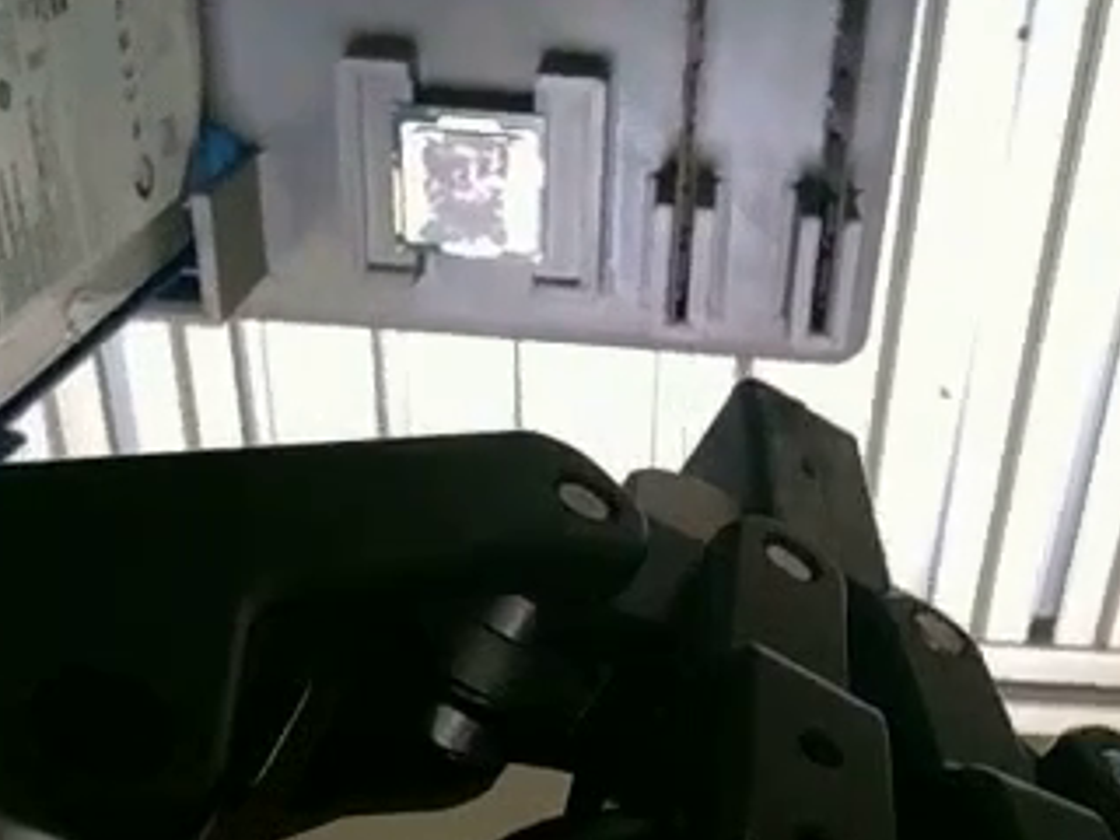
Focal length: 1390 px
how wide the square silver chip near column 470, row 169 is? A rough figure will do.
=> That'd be about 4 cm.
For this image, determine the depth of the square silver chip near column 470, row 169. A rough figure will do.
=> 34 cm or so.
